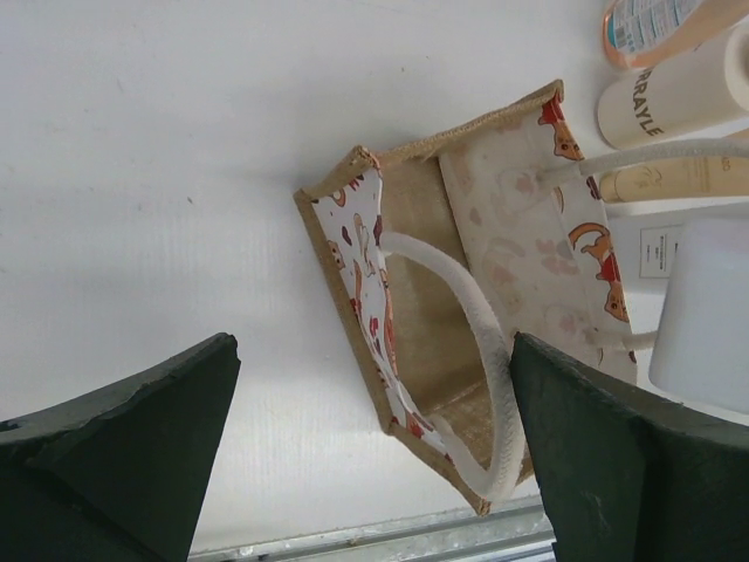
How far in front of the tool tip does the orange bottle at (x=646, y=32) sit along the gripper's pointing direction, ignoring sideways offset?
approximately 36.6 centimeters

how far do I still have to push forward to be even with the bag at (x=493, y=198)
approximately 19.2 centimeters

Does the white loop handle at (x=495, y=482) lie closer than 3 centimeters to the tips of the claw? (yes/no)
no

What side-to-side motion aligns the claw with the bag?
8.7 centimeters to the right

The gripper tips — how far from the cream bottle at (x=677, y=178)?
approximately 38.2 centimeters

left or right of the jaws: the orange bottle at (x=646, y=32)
right

